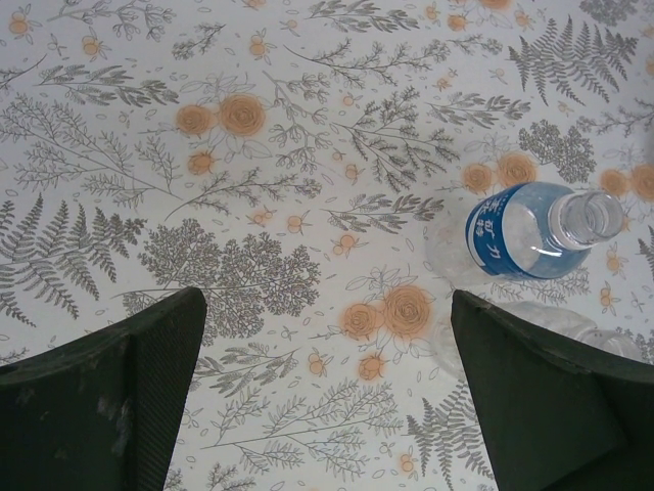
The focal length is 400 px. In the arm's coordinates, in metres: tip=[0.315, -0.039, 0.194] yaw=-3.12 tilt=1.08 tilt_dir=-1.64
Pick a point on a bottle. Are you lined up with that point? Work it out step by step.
Bottle: at (534, 230)
Spot straight below the gripper: (292, 314)
Error right in the picture ≈ 0.132 m
Error up in the picture ≈ 0.044 m
Picture right, in the arm's axes = (cos(yaw), sin(yaw)) = (cos(-3.12), sin(-3.12)) = (-1.000, -0.022)
Picture up, in the arm's axes = (-sin(yaw), cos(yaw)) = (0.022, -1.000)
Move = error right × picture right + error up × picture up = 0.132 × (-1.000, -0.022) + 0.044 × (0.022, -1.000) = (-0.131, -0.047) m
Goal = tip + move = (0.315, -0.039) + (-0.131, -0.047) = (0.184, -0.086) m
Distance to move = √((-0.131)² + (-0.047)²) = 0.139 m
Lined up (within 0.02 m)? 0.139 ≥ 0.02, so no
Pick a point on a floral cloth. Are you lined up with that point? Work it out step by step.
Floral cloth: at (264, 153)
Spot straight below the gripper: (292, 314)
Error right in the picture ≈ -0.027 m
Error up in the picture ≈ 0.137 m
Picture right, in the arm's axes = (cos(yaw), sin(yaw)) = (cos(-3.12), sin(-3.12)) = (-1.000, -0.022)
Picture up, in the arm's axes = (-sin(yaw), cos(yaw)) = (0.022, -1.000)
Move = error right × picture right + error up × picture up = -0.027 × (-1.000, -0.022) + 0.137 × (0.022, -1.000) = (0.030, -0.136) m
Goal = tip + move = (0.315, -0.039) + (0.030, -0.136) = (0.345, -0.175) m
Distance to move = √(0.030² + (-0.136)²) = 0.139 m
Lined up (within 0.02 m)? 0.139 ≥ 0.02, so no
